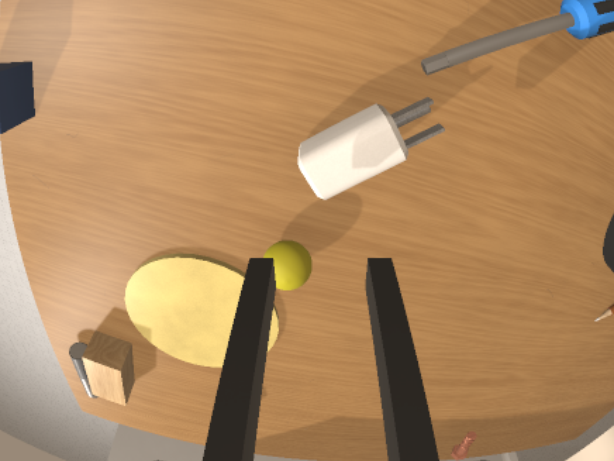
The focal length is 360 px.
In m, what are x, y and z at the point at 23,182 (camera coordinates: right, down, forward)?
(-0.172, -0.028, 0.166)

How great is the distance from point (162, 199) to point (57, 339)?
0.194m

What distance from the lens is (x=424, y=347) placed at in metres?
0.239

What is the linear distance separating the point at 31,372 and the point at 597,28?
2864 mm

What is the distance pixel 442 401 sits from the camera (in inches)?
11.31

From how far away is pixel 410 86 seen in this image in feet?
0.467

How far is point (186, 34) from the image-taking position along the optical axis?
130mm

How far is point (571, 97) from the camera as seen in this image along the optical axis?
0.455 ft

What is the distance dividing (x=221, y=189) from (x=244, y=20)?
8.1 centimetres

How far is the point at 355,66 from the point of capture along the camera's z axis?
0.454 feet

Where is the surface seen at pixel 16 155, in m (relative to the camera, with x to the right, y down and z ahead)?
(-0.171, -0.042, 0.157)

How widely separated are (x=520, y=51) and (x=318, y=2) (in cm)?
9.5

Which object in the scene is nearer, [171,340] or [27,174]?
[27,174]

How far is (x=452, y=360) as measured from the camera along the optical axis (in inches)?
9.85

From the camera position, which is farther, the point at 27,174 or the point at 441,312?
the point at 441,312

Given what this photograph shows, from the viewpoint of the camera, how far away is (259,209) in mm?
177
